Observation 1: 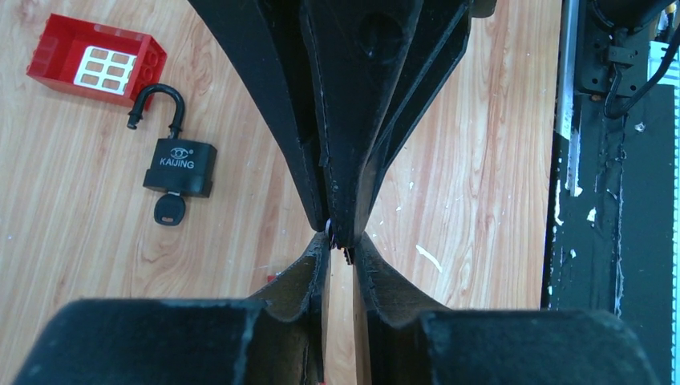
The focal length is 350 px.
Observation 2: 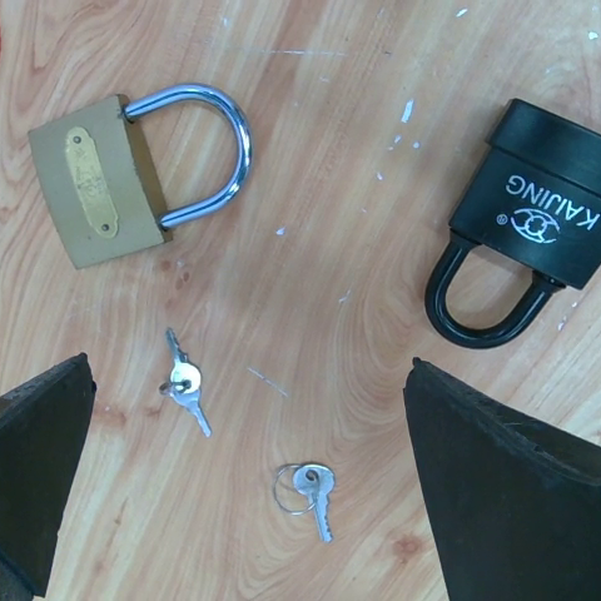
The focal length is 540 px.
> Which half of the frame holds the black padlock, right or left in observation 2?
right
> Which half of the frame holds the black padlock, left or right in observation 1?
left
